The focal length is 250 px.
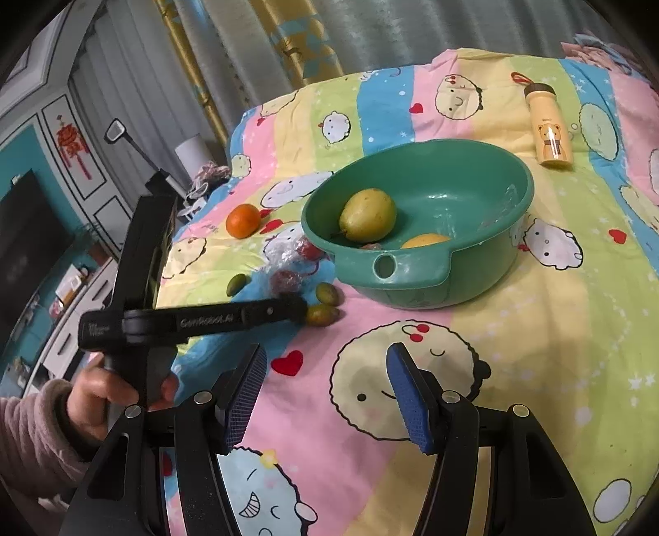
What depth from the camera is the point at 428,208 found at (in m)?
0.274

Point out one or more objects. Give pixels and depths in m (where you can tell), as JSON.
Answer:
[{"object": "yellow-green pear", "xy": [368, 215], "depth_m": 0.247}, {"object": "yellow fruit", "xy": [426, 240]}, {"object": "yellow bear bottle", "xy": [550, 126]}, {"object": "cartoon-print bedspread", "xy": [536, 330], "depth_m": 0.133}]

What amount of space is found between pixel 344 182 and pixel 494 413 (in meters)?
0.263

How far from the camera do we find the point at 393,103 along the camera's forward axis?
402mm

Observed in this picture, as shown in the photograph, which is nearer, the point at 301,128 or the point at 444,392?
the point at 444,392

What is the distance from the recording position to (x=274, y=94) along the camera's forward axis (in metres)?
0.883

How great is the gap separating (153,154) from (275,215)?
1.641 meters

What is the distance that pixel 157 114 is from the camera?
1.069 meters

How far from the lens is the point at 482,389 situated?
12.4cm

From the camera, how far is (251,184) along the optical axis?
64.6 centimetres

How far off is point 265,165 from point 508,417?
730 mm

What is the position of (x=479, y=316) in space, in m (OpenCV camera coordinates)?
(0.113, 0.026, 0.164)

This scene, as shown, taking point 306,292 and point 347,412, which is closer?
point 347,412

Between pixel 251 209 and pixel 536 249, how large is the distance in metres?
0.411

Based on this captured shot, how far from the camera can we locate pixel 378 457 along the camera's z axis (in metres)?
0.120

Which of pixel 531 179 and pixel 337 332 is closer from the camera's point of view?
pixel 531 179

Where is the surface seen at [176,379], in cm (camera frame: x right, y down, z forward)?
(-11.9, 7.7, 16.3)

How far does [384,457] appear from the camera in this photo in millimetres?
120
